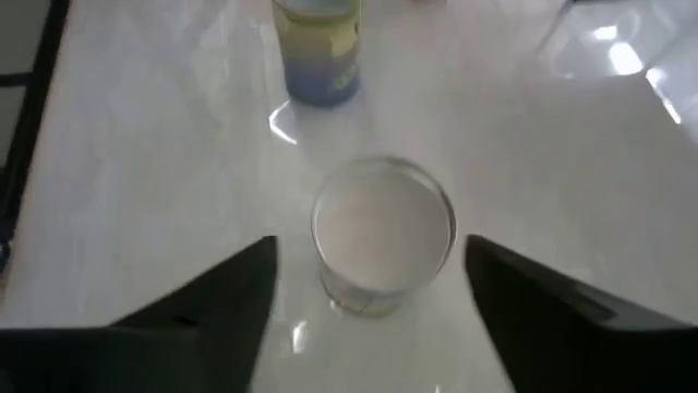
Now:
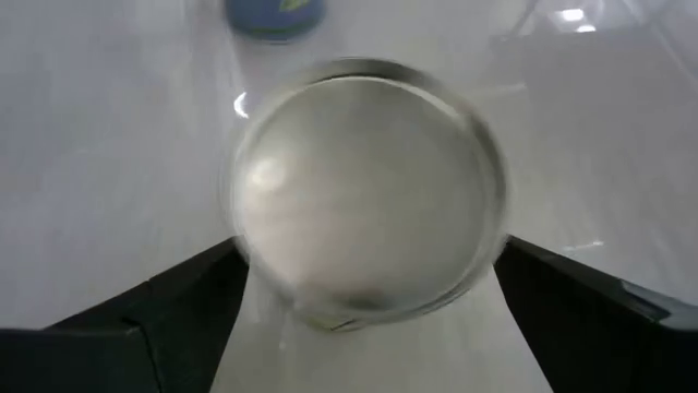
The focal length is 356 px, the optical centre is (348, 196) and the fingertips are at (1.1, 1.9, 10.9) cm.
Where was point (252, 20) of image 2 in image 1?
[309, 95]
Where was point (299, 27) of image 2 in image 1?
[342, 99]
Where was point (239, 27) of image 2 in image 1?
[298, 98]
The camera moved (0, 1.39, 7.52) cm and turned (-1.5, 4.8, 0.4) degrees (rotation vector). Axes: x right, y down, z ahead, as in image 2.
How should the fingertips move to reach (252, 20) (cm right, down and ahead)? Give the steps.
Same point in image 1: (309, 95)
Lens distortion: small
With the camera's turn undone = (309, 95) rotated by (1.5, -4.8, -0.4) degrees = (277, 84)
Disparity in y = 84 - 20 = 64 px
Pixels from centre = 84 - 196 = -112 px
Depth = (focal length · move down - pixels from centre · move ahead) / disparity = (356 · 1.39 - (-112) · 7.52) / 64 = (494.84 - (-842.24)) / 64 = 1337.08 / 64 = 20.9 cm
Right of the camera ≈ -5.7 cm
Down from the camera ≈ -10.5 cm
From the fingertips = (right, down, depth) - fingertips = (-5.7, -10.5, 20.9) - (1.1, 1.9, 10.9) = (-6.8, -12.4, 10.0) cm
Between the fingers? no
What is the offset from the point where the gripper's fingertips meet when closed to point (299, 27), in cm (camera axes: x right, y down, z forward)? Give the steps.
Same point in image 1: (342, 99)
Lens distortion: small
With the camera's turn undone = (342, 99) rotated by (1.5, -4.8, -0.4) degrees = (311, 89)
Disparity in y = 89 - 27 = 62 px
Pixels from centre = 89 - 196 = -107 px
Depth = (focal length · move down - pixels from centre · move ahead) / disparity = (356 · 1.39 - (-107) · 7.52) / 62 = (494.84 - (-804.64)) / 62 = 1299.48 / 62 = 21.0 cm
Right of the camera = (x - centre x) · depth / focal length = (299 - 348) · 21.0 / 356 = -2.9 cm
Down from the camera = (y - centre y) · depth / focal length = (27 - 196) · 21.0 / 356 = -10.0 cm
From the fingertips = (right, down, depth) - fingertips = (-2.9, -10.0, 21.0) - (1.1, 1.9, 10.9) = (-4.0, -11.9, 10.1) cm
Between the fingers? no
